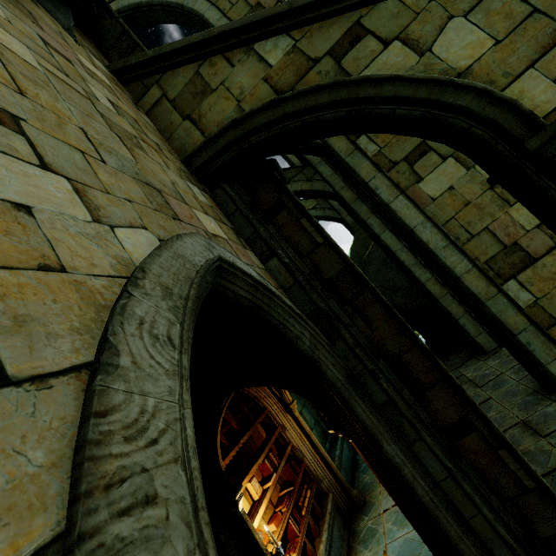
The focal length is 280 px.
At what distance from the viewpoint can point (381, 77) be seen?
3.71 m

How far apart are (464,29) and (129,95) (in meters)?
5.23

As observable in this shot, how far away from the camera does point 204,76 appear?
15.1 feet

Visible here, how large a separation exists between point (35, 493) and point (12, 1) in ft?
16.3

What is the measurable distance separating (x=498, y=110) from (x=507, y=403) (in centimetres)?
740

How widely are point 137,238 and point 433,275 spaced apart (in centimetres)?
1164

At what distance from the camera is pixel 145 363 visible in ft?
3.35

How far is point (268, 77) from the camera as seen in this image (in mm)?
4270

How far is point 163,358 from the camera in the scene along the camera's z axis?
1.11 m

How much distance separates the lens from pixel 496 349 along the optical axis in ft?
33.0

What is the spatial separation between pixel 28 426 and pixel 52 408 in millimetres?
67

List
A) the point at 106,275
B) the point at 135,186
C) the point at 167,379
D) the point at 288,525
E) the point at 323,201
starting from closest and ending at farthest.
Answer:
1. the point at 167,379
2. the point at 106,275
3. the point at 135,186
4. the point at 288,525
5. the point at 323,201

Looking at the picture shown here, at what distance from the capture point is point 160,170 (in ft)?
10.5

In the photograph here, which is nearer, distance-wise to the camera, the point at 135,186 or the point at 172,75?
the point at 135,186

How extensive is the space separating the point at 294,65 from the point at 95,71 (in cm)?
291

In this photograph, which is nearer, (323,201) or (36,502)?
(36,502)

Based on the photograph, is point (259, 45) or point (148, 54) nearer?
point (259, 45)

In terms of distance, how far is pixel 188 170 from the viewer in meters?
4.56

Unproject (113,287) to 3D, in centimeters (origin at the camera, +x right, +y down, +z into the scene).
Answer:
(-75, 4, 126)

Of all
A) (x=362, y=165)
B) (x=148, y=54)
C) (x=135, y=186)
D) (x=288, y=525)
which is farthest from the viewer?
(x=362, y=165)

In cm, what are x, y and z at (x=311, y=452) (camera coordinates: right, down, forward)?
(95, 497, 793)

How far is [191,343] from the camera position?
1.64 meters

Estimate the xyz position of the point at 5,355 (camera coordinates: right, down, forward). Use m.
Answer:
(-0.73, 0.21, 0.75)
